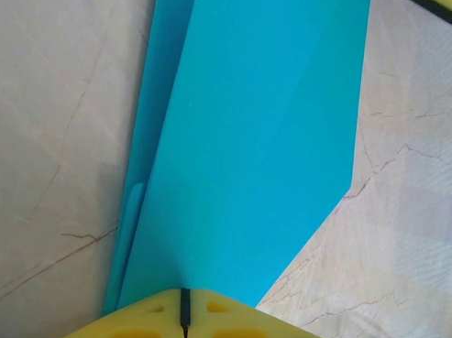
Prompt: L/R offset to the thin teal-blue paper sheet at pixel (x=252, y=168) from the tips in meters? Answer in JSON. Use signs: + is right.
Response: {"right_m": 0.019}

Prompt: remaining gripper advance to the thin teal-blue paper sheet at pixel (x=252, y=168) in meters? Answer in JSON.
Response: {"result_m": 0.025}

Prompt: In the eye-in-hand camera, how far vertically is the thin teal-blue paper sheet at pixel (x=252, y=168) from the gripper's approach line in meters? Answer in JSON. Use signs: + is up.
Response: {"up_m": 0.028}

